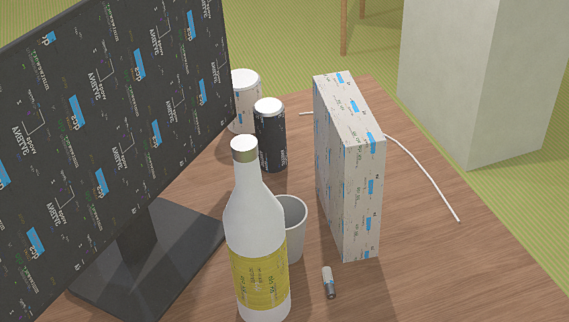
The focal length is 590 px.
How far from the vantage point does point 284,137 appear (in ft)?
3.334

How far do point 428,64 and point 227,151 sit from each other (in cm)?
132.0

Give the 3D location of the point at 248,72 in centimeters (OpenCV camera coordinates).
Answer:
(-6.8, -16.7, 110.9)

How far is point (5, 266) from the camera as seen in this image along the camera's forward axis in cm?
66.0

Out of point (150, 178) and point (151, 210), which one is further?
point (151, 210)

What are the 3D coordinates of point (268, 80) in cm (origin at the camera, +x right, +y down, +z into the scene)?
(-7.2, -36.9, 269.1)

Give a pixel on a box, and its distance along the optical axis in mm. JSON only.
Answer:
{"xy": [348, 164], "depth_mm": 764}

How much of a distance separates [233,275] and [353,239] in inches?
7.61

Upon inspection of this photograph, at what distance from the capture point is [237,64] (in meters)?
2.806

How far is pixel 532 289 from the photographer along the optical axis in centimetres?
84.1

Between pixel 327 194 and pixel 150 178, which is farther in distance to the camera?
pixel 327 194

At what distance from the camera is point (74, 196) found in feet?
2.383

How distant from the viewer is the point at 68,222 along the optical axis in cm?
73.0

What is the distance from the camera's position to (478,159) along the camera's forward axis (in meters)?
2.138

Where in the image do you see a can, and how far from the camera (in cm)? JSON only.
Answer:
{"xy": [245, 100], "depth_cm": 108.4}

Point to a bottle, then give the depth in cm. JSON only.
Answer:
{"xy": [255, 239], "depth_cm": 69.8}

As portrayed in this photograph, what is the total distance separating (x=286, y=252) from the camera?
0.760 metres

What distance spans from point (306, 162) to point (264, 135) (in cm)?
11.7

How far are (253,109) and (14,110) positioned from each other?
438 millimetres

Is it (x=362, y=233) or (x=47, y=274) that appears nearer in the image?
(x=47, y=274)
